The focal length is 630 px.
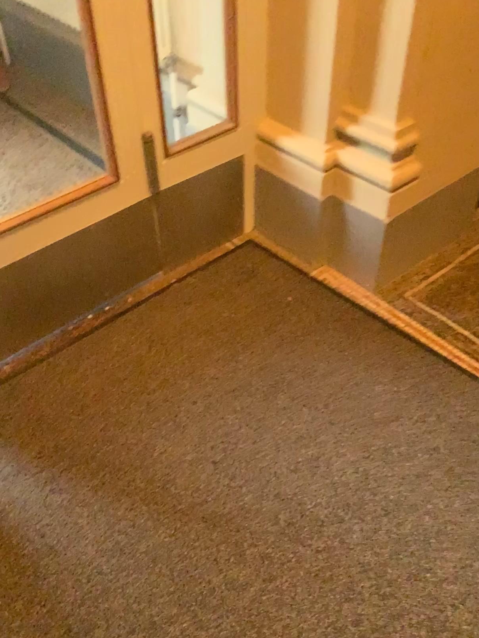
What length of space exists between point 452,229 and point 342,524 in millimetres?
1328

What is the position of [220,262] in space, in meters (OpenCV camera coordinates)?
(-0.07, -0.20, 2.28)

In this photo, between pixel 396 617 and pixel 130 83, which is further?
pixel 130 83

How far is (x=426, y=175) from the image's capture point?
2025mm

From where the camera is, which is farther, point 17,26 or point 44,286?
point 17,26

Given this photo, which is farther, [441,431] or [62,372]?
[62,372]

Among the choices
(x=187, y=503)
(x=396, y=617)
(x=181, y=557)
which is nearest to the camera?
(x=396, y=617)

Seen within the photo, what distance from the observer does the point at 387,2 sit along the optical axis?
1.65m

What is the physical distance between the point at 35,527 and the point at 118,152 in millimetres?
1042

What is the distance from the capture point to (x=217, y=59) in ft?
7.23

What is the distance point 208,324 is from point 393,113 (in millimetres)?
835

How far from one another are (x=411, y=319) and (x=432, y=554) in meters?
0.82

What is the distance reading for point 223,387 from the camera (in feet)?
6.01

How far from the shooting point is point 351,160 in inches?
76.8

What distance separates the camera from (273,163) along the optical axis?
2107 millimetres

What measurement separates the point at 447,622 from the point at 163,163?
4.80 ft

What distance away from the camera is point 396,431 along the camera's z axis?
5.60 ft

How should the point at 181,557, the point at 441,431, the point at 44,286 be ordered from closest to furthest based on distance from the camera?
the point at 181,557, the point at 441,431, the point at 44,286

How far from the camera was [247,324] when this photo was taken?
2.03 m

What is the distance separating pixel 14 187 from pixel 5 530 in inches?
64.4

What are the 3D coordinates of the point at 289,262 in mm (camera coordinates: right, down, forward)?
(177, -204, 2277)

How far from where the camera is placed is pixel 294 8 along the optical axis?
182cm

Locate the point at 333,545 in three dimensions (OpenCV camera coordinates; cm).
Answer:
(22, 53, 146)
